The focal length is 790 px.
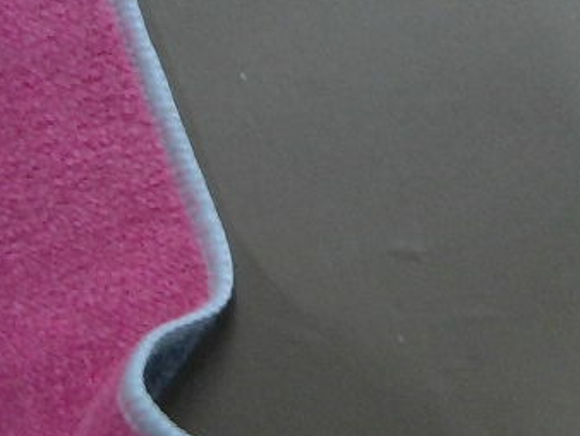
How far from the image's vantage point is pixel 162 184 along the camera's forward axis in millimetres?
188

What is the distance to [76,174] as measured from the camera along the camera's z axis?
18.9 centimetres

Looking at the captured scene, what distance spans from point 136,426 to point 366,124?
85mm

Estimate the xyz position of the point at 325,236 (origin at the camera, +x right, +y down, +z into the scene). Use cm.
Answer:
(0.8, 0.4, 18.8)

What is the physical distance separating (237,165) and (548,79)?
0.074 m

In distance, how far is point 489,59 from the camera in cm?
18.4

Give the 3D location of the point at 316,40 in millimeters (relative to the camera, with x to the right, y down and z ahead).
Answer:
(6, -42, 187)

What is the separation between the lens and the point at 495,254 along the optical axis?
185mm

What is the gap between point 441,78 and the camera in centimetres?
18.5

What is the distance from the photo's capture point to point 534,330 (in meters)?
0.185

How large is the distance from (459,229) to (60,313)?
0.315ft

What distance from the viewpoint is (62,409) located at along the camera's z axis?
191 millimetres

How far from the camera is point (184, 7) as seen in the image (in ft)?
0.619

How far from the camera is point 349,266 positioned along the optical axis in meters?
0.188

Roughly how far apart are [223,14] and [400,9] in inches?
1.65

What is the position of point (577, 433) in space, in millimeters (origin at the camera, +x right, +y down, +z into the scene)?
(64, 48, 185)

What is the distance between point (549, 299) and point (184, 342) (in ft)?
0.275

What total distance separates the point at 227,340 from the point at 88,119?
0.206 feet
